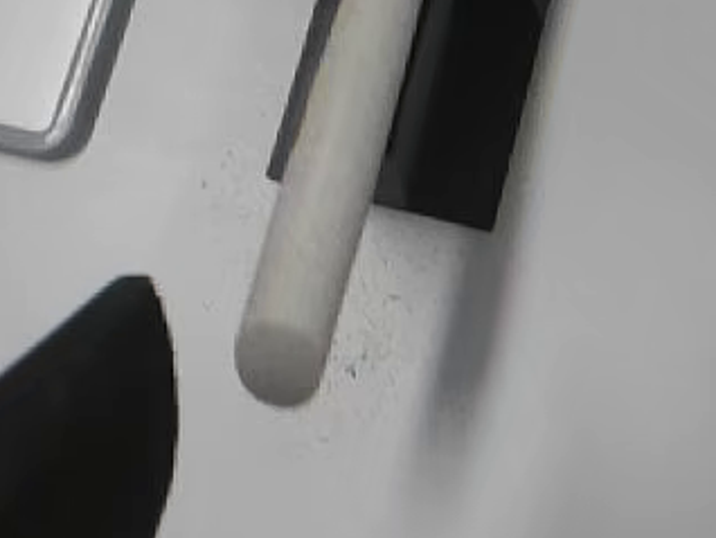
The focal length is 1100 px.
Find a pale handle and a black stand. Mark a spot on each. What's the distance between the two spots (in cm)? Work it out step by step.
Pale handle: at (300, 284), depth ≈ 22.0 cm
Black stand: at (496, 46), depth ≈ 38.1 cm
Difference across the image ≈ 7.3 cm
Depth difference = 38.1 - 22.0 = 16.1 cm
Distance = √(difference across the image² + depth difference²) = √(7.3² + 16.1²) = 17.7 cm
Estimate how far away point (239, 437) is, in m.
0.36
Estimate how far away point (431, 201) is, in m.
0.37
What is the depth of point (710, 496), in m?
0.36
